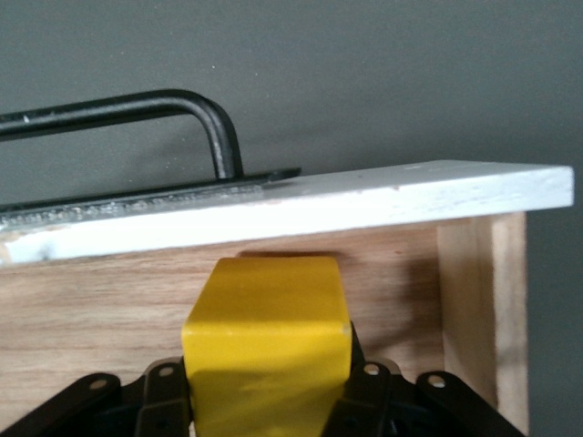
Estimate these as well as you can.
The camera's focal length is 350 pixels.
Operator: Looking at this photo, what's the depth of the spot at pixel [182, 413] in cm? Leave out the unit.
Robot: 8.9
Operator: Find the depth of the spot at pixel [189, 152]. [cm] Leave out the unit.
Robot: 25.2
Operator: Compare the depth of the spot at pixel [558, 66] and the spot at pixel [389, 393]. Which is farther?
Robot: spot at pixel [558, 66]
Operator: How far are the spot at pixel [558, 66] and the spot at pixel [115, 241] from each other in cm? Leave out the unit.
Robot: 27.8
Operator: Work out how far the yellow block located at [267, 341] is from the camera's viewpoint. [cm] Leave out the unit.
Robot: 9.8
